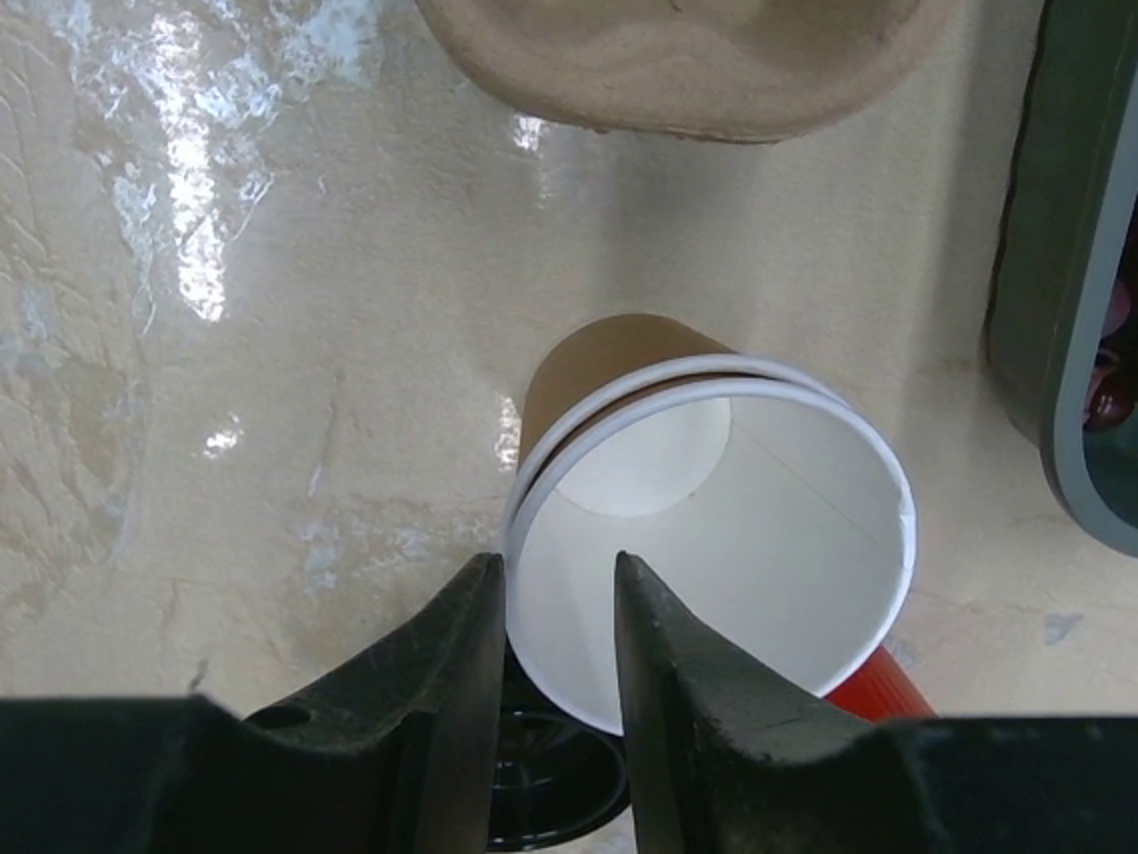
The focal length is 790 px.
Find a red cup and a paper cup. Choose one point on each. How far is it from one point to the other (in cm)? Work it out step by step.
Red cup: pixel (881, 693), depth ≈ 24.6 cm
Paper cup: pixel (725, 471), depth ≈ 25.5 cm
Difference across the image ≈ 8.4 cm
Depth difference = 25.5 - 24.6 = 0.9 cm
Straight-line distance = √(difference across the image² + depth difference²) = √(8.4² + 0.9²) = 8.4 cm
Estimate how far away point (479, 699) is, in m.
0.103
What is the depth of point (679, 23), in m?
0.143
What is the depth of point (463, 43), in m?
0.138
